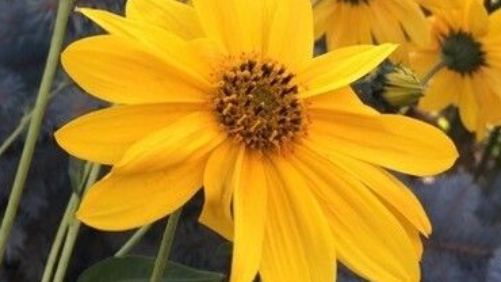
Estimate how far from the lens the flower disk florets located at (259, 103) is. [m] About 0.31 meters.
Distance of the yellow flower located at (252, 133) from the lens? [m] It's 0.31 meters away.
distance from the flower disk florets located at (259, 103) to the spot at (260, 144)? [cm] Roughly 1 centimeter.
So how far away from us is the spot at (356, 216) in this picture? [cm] Roughly 30 centimeters from the viewpoint.
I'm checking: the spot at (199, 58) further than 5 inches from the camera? yes
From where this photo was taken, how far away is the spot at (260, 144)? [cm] I'd estimate 31 centimeters.
